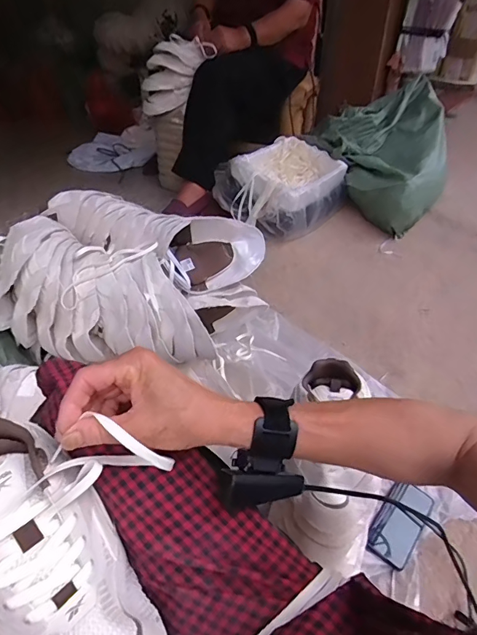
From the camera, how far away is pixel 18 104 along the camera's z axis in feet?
7.572

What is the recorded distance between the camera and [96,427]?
1.060ft

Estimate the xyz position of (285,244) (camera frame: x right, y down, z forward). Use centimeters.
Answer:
(14.3, -22.1, 130.9)

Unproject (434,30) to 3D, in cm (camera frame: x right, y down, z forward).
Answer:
(68.1, -100.0, 149.9)

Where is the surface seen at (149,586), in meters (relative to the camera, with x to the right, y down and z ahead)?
(-0.072, 0.219, 0.350)

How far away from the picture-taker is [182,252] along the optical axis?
949 mm

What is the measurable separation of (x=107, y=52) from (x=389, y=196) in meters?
1.532

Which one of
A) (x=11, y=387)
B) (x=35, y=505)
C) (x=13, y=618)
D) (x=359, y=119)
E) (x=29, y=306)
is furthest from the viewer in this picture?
(x=359, y=119)

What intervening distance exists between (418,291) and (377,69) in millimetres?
947

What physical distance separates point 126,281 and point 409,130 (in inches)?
47.16

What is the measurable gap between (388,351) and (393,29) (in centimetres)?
123.0

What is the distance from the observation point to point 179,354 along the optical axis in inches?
30.17

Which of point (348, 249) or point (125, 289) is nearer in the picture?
point (125, 289)

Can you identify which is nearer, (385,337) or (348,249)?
(385,337)

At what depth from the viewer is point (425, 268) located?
4.194 ft

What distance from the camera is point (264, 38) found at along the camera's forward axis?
128.7 cm

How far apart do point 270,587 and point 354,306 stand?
34.38 inches

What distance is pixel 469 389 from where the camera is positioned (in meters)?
1.018

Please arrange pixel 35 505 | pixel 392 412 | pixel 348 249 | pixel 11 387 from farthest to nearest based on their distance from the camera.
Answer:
pixel 348 249, pixel 11 387, pixel 392 412, pixel 35 505

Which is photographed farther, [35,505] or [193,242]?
[193,242]

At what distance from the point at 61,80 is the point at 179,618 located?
255.6 cm

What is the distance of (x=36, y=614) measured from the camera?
0.285 metres

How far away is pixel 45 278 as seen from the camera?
0.758 m
